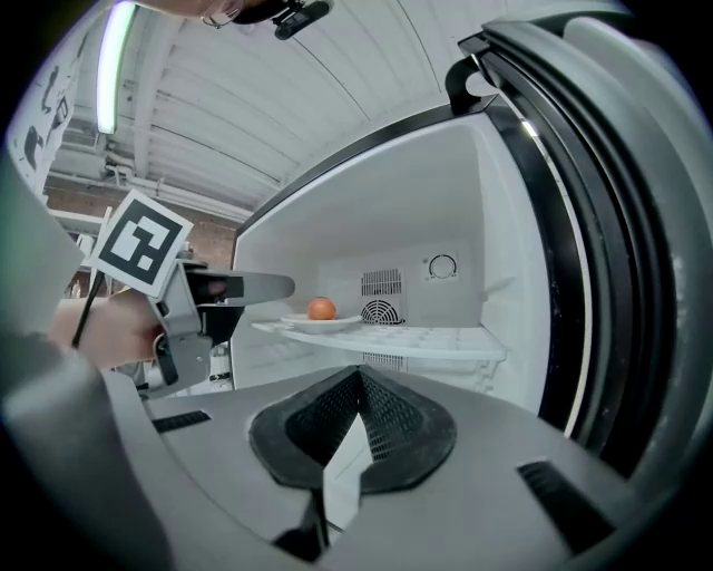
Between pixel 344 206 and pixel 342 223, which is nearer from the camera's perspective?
pixel 344 206

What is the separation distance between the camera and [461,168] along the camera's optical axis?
0.110 metres

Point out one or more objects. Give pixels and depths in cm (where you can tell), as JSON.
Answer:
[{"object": "white shelf", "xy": [423, 340], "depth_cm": 14.2}, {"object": "white plate", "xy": [320, 322]}]

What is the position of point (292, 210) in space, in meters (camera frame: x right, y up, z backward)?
(-0.081, 0.090, -0.188)

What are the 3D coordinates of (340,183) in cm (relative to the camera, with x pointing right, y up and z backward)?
(-1.8, 9.6, -14.7)

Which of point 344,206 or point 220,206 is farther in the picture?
point 220,206

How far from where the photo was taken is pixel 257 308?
28.5 centimetres

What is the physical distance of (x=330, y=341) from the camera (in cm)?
15.8

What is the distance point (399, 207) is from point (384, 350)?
6.02 inches

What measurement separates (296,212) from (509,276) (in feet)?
0.719

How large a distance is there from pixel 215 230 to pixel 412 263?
2.994 m

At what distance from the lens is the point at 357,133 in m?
1.321

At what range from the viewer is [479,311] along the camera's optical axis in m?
0.221

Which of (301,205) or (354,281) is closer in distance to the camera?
(301,205)

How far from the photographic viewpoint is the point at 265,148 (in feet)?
4.820

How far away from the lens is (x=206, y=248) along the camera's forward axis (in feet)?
6.356

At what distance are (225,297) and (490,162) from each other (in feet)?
0.771

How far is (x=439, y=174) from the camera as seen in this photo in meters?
0.124
